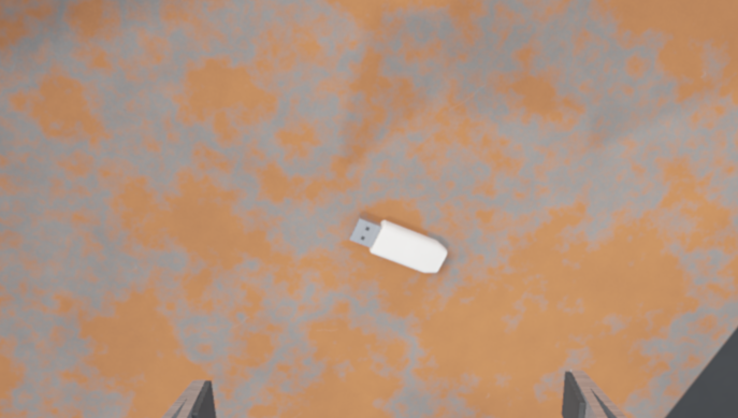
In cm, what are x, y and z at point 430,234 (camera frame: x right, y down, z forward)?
(3.0, 1.3, 32.0)

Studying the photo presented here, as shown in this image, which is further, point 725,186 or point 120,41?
point 725,186

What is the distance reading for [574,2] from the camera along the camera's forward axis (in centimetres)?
28.1

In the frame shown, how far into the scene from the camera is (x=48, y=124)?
0.935 ft

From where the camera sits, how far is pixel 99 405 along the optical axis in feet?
1.129

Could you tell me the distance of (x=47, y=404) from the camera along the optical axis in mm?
341

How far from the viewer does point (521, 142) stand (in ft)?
0.998

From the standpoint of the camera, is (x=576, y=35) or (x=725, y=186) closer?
(x=576, y=35)

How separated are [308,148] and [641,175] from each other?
0.162 m

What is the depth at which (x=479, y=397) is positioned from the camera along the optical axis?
1.186 feet

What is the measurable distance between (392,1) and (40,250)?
0.647 ft

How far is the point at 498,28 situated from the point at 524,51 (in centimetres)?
1.6

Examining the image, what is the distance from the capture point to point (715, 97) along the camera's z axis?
30.2cm

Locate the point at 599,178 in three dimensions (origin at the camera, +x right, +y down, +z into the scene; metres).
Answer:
(0.113, -0.015, 0.315)

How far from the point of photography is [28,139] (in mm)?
287

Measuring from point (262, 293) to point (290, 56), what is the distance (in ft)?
0.387

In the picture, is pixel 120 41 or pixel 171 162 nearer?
pixel 120 41
